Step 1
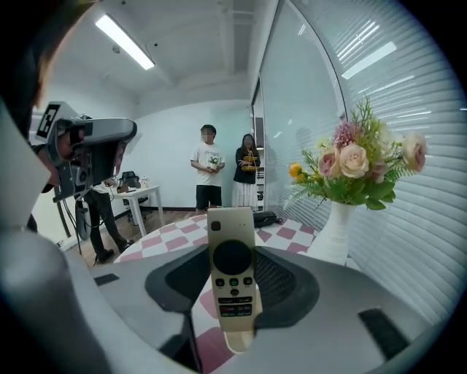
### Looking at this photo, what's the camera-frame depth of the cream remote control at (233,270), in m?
0.1 m

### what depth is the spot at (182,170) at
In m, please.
2.3 m

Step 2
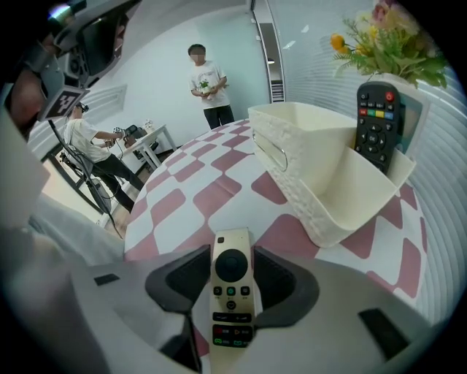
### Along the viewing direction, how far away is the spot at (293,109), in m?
0.2 m

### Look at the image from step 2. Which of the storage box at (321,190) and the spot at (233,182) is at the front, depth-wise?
The storage box at (321,190)

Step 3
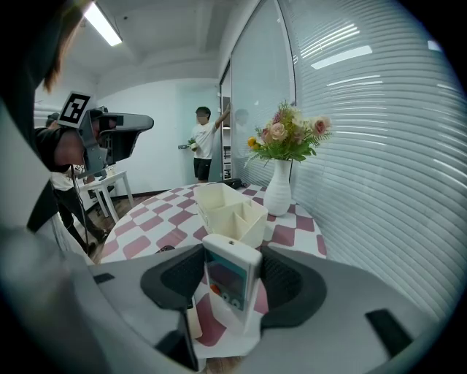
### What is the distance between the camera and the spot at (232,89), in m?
1.1 m

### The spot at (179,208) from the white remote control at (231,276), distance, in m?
0.4 m

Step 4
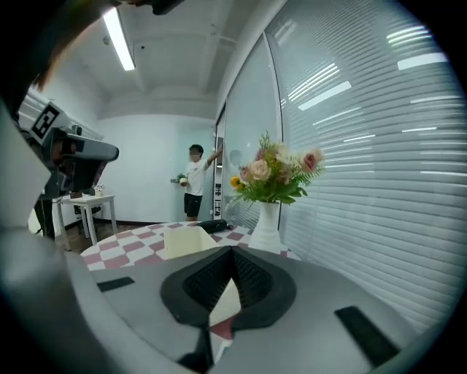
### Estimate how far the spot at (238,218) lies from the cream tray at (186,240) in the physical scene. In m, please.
0.6 m

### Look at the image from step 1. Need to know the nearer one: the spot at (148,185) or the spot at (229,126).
The spot at (148,185)

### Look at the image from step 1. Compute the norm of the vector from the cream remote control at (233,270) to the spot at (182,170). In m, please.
2.5 m

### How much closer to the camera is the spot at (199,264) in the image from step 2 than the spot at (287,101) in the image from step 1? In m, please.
0.5 m

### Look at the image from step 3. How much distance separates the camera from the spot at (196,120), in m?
1.9 m

